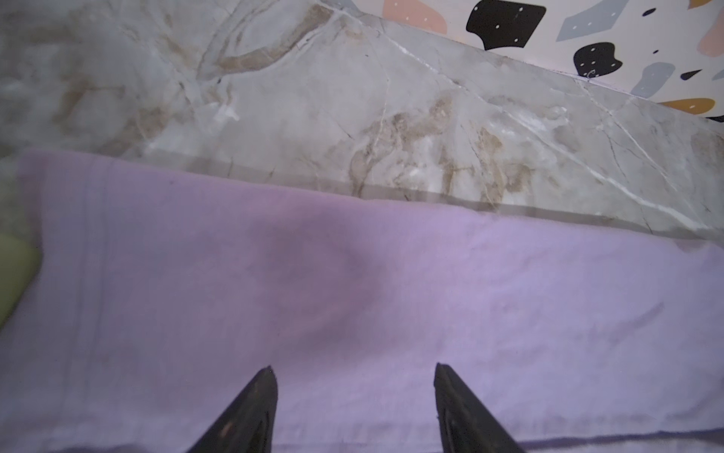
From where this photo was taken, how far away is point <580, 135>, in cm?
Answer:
Somewhere near 19.8 cm.
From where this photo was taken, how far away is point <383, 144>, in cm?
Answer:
Somewhere near 15.7 cm.
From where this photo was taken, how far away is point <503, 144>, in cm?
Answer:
Somewhere near 17.9 cm.
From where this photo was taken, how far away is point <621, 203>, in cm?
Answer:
Somewhere near 19.5 cm.
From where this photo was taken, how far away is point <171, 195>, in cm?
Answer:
Somewhere near 12.5 cm.
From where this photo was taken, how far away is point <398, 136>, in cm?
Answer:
Somewhere near 16.1 cm.
